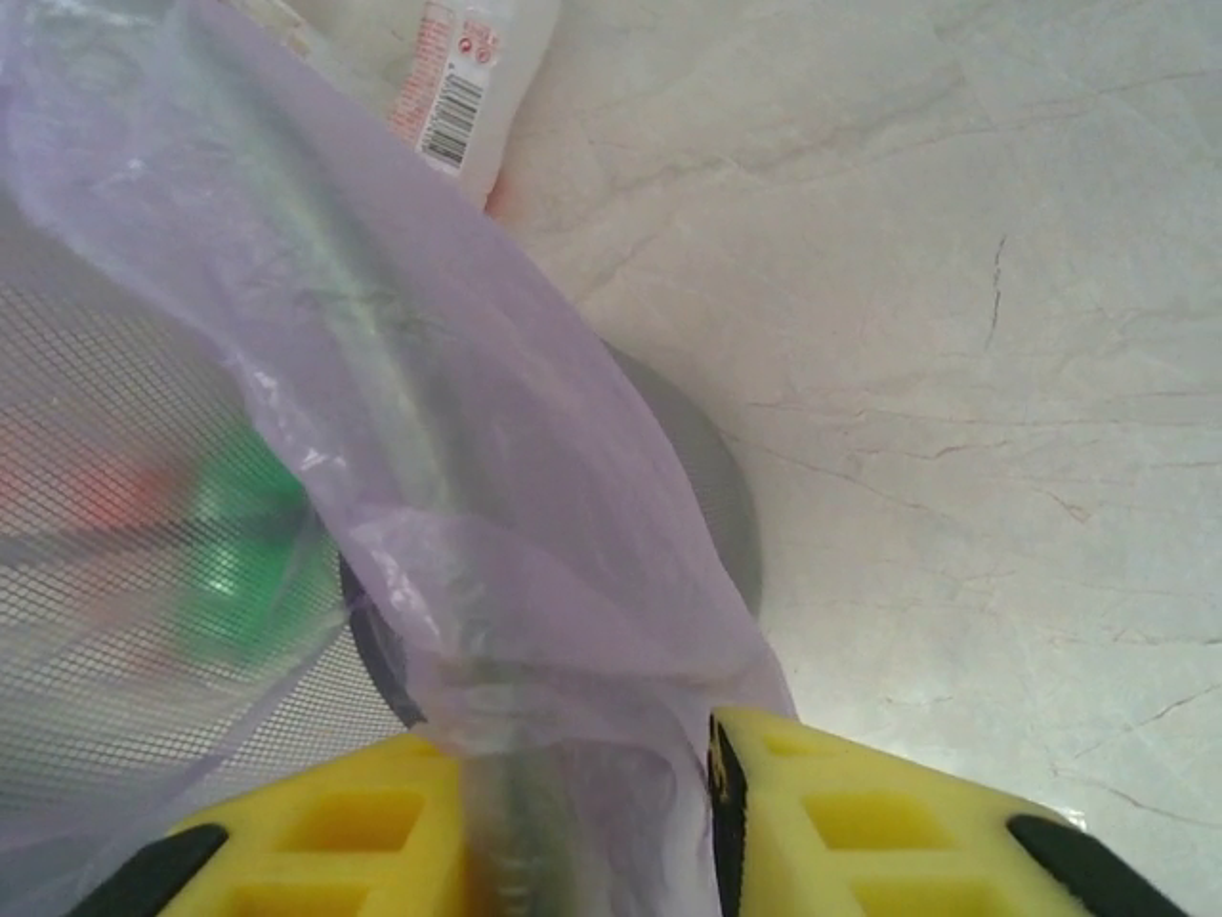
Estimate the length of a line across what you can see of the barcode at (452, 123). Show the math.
Actual size: about 3.5 cm
Edge pixels: (440, 160), (467, 80)
Size in pixels = sqrt((467 - 440)^2 + (160 - 80)^2) = 84 px
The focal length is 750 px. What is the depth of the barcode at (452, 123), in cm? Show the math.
Distance from the camera = focal length * actual size / size in pixels = 750 * 3.5 / 84 = 31.2 cm
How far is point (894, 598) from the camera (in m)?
0.312
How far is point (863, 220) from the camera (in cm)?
31.6
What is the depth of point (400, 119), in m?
0.333
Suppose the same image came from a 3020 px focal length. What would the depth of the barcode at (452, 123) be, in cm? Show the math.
Distance from the camera = focal length * actual size / size in pixels = 3020 * 3.5 / 84 = 125.8 cm
